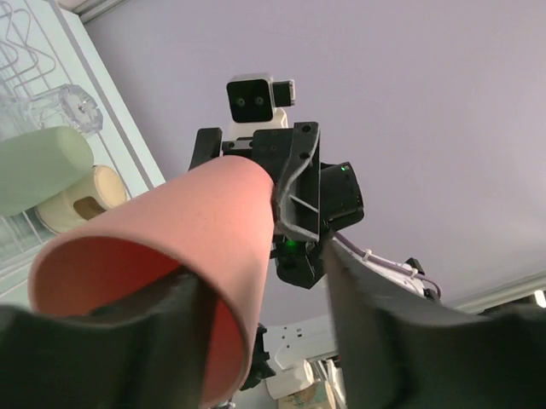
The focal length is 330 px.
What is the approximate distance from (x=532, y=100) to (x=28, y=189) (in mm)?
939

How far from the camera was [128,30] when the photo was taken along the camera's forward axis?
2.487 ft

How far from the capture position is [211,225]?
134 millimetres

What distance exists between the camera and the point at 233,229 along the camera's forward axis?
5.63 inches

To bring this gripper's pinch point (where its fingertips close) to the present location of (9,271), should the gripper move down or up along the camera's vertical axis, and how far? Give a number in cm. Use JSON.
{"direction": "down", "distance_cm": 5.3}

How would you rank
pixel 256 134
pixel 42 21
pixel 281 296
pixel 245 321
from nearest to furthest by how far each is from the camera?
1. pixel 245 321
2. pixel 256 134
3. pixel 42 21
4. pixel 281 296

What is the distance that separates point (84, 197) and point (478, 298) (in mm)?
930

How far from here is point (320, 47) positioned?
0.738 m

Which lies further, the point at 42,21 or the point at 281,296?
the point at 281,296

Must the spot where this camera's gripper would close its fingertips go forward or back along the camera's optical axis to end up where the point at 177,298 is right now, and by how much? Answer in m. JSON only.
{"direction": "back", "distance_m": 0.066}

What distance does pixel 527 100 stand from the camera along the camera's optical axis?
73.1 centimetres

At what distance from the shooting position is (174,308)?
0.077m

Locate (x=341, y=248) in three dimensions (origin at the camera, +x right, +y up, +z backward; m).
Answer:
(0.025, -0.016, -0.127)

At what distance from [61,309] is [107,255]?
0.028 m

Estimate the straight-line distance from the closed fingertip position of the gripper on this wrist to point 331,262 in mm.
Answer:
35

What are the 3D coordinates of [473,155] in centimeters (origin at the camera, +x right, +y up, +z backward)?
(46.2, 12.1, -77.4)

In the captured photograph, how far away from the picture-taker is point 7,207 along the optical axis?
35.9 centimetres

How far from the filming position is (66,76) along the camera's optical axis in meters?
0.589

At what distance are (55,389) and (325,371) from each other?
1078mm

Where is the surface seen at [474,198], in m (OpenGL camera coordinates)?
(0.483, 0.022, -0.803)

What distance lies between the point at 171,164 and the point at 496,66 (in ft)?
2.550

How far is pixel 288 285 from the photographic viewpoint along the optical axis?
907 mm

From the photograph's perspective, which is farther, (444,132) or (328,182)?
(444,132)

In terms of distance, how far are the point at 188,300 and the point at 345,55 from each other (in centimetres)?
76.6

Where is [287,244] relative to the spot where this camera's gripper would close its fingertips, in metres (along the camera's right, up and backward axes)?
(0.015, -0.024, -0.229)

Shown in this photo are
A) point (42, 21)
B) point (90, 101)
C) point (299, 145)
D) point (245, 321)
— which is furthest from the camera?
point (42, 21)

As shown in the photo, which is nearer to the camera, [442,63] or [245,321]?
[245,321]
